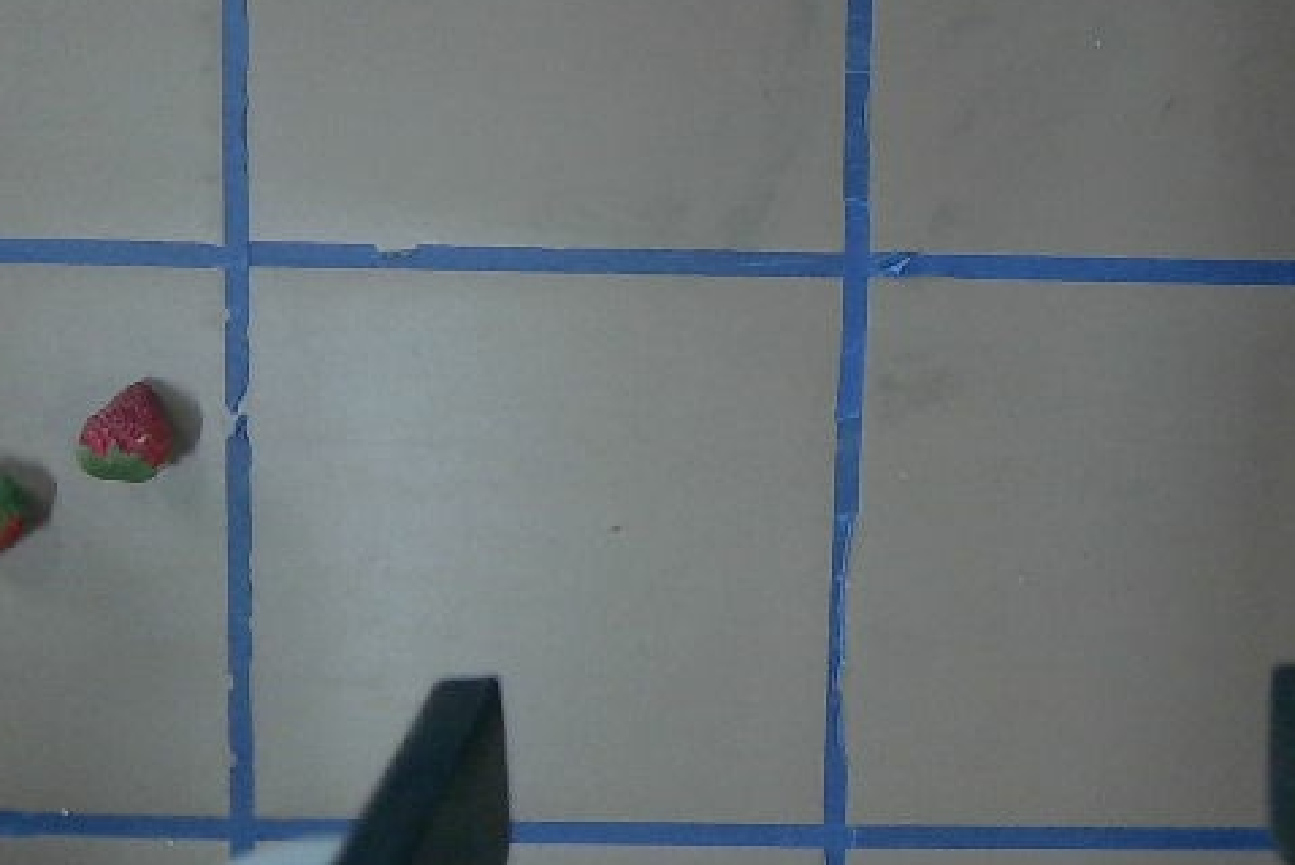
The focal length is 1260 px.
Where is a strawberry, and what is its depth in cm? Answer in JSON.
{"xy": [125, 435], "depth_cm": 47.2}
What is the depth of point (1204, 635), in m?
0.517
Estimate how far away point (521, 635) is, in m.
0.509
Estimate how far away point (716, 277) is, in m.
0.500
